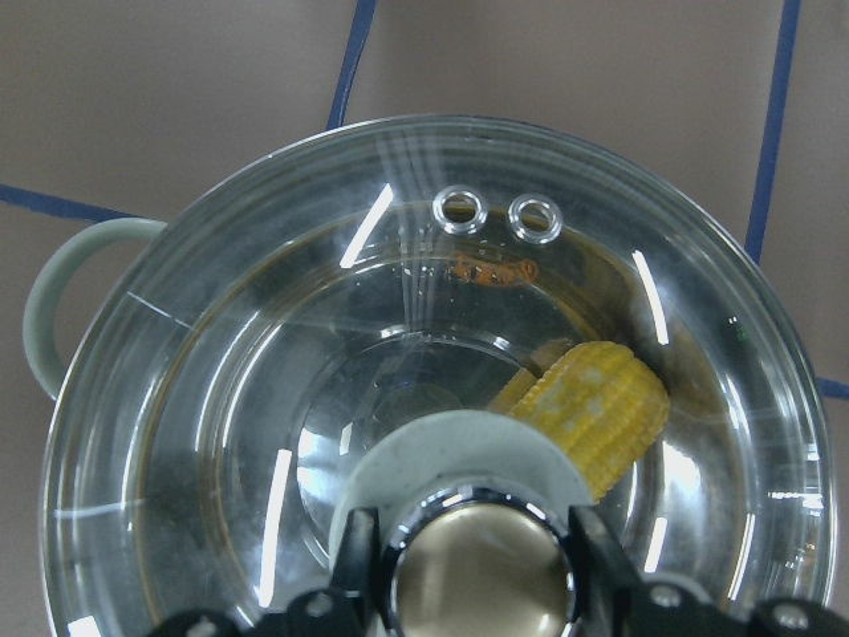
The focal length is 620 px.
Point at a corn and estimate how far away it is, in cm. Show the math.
Position in the image: (600, 404)
Edges: (552, 366), (643, 454)
Size in pixels = √((643 - 552)² + (454 - 366)²) = 127 px
Actual size ≈ 5.2 cm
Depth = focal length · actual size / size in pixels = 620 · 5.2 / 127 = 25.4 cm
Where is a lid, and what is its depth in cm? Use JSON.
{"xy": [366, 282], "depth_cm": 26.3}
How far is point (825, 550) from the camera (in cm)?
19.0
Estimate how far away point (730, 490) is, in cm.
21.6
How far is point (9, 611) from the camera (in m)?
0.312
